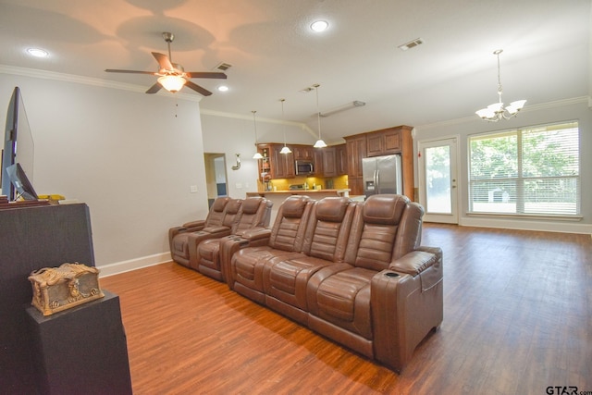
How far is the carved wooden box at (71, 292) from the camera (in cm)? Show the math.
Edge pixels: (31, 302), (101, 287)
Real size: about 27.5 cm
Size in the image = sqrt((101 - 31)^2 + (302 - 287)^2) = 72 px
Focal length: about 270 px
Distance from the camera = focal length * real size / size in the image = 270 * 27.5 / 72 = 103.1 cm
